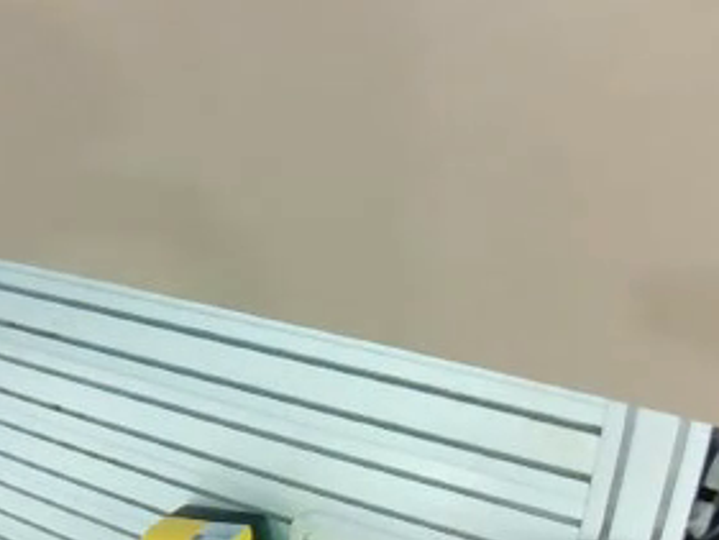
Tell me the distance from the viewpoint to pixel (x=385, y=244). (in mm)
381

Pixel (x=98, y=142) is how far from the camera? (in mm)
425

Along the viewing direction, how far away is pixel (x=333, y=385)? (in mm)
568

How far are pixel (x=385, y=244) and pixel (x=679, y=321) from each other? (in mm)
122

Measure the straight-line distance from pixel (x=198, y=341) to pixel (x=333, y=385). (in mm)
100

